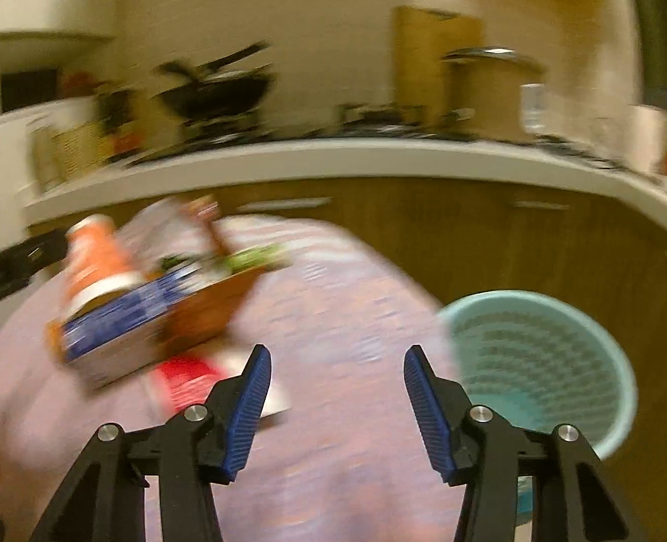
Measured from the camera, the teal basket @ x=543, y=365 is 37.4 centimeters away.
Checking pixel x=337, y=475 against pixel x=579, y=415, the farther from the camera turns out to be pixel x=579, y=415.
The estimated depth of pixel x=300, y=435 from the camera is 17.7 centimeters.
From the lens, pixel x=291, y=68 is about 85.5 centimeters away.
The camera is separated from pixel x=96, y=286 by 19.7 centimeters.
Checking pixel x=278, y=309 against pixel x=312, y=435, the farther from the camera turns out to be pixel x=278, y=309.
